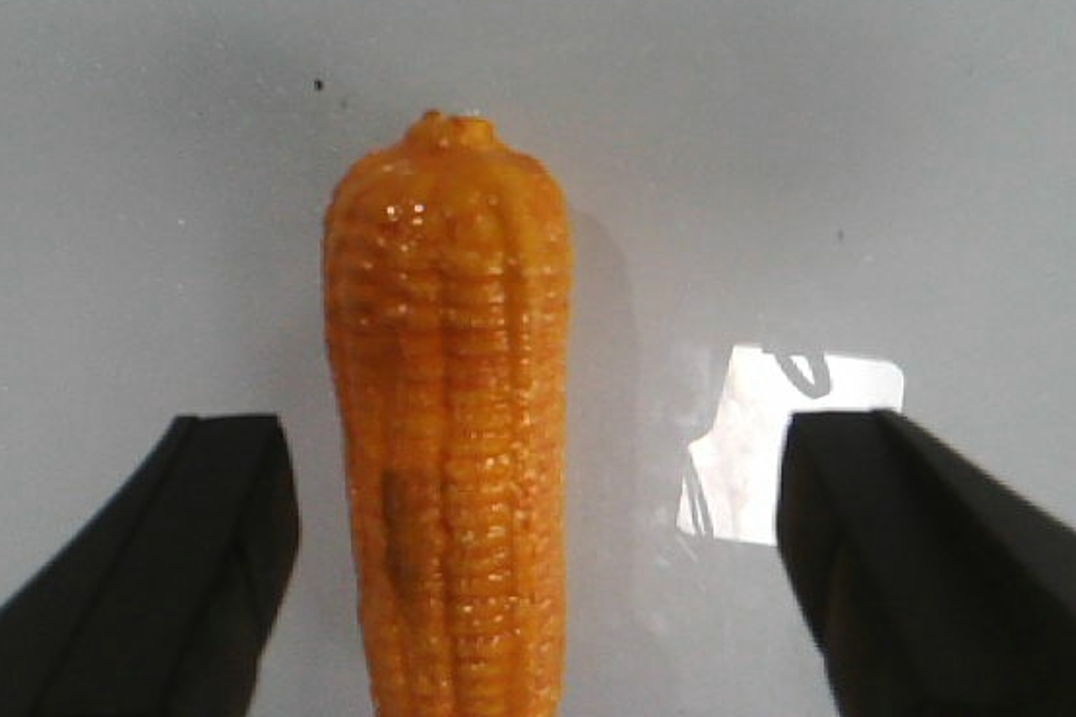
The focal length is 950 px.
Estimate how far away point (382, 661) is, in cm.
16.6
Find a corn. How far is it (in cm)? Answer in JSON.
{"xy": [448, 237], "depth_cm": 15.0}
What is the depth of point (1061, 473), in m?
0.184
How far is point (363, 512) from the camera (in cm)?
16.2
